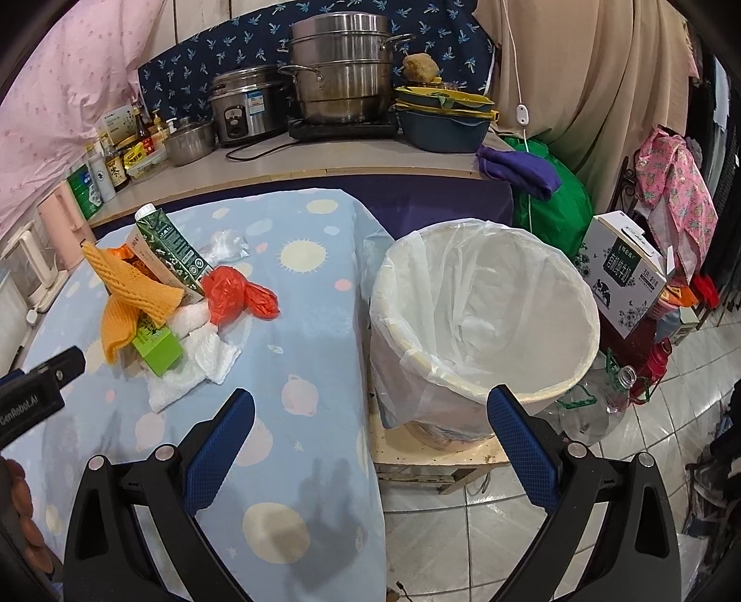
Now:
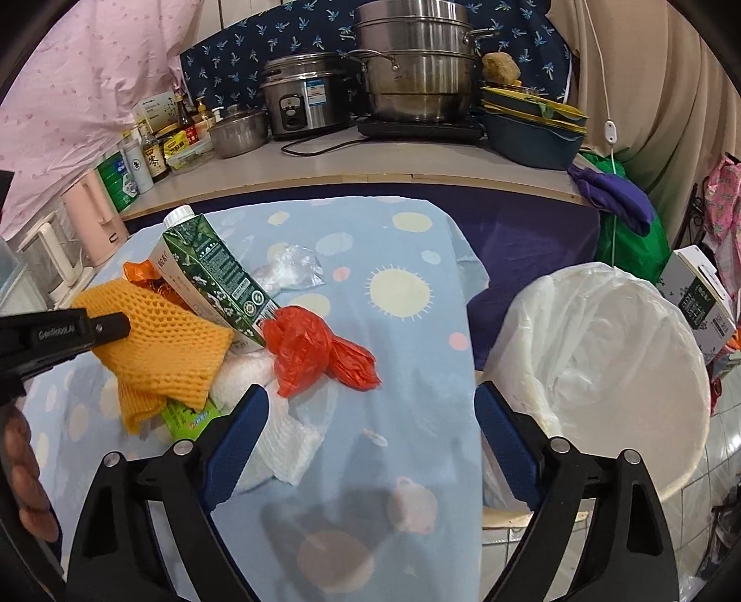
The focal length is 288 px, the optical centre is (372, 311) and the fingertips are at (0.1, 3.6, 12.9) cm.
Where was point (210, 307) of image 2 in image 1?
[167, 270]
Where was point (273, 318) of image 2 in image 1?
[208, 275]
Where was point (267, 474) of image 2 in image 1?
[201, 376]
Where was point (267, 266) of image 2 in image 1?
[209, 245]
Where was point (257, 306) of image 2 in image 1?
[199, 268]
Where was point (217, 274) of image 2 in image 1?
[171, 247]
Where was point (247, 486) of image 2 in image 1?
[188, 387]
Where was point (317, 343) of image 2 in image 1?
[234, 285]
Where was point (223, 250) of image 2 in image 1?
[175, 231]
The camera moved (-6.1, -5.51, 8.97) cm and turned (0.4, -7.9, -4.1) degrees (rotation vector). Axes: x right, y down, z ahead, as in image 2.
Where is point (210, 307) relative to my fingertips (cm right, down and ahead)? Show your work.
Same point in image 1: (167, 270)
Lens distortion: too large to triangulate
Depth by eye ≈ 19.4 cm
Right of the camera ≈ -12.3 cm
Down from the camera ≈ -0.3 cm
From the fingertips = (right, down, depth) - fingertips = (-12.3, -0.3, 19.4) - (0.1, 3.6, 12.9) = (-12.4, -3.9, 6.5) cm
Between the fingers? no
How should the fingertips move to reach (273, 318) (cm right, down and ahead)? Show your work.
Same point in image 1: (208, 275)
Lens distortion: too large to triangulate
Depth by eye ≈ 22.9 cm
Right of the camera ≈ -8.2 cm
Down from the camera ≈ 0.6 cm
From the fingertips = (right, down, depth) - fingertips = (-8.2, 0.6, 22.9) - (0.1, 3.6, 12.9) = (-8.3, -3.0, 10.0) cm
Between the fingers? no
